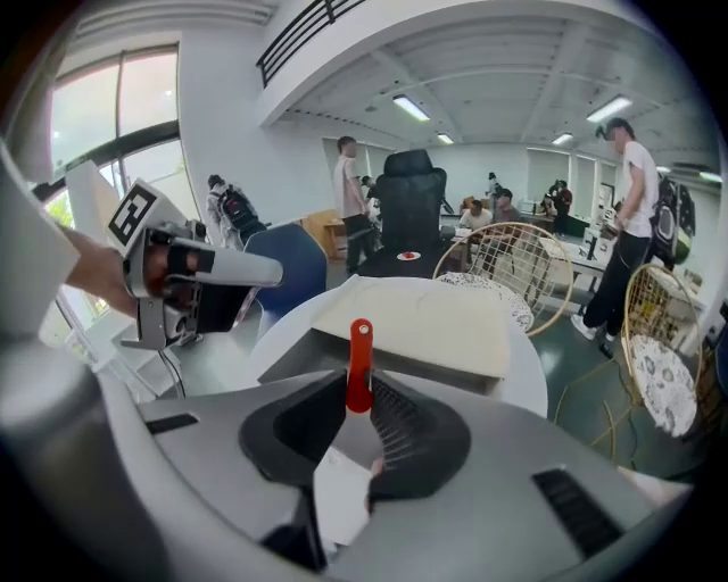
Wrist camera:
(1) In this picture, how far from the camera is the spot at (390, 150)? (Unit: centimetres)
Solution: 438.2 cm
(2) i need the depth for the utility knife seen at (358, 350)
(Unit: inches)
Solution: 4.4 in
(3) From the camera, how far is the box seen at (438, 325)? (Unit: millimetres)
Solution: 197 mm
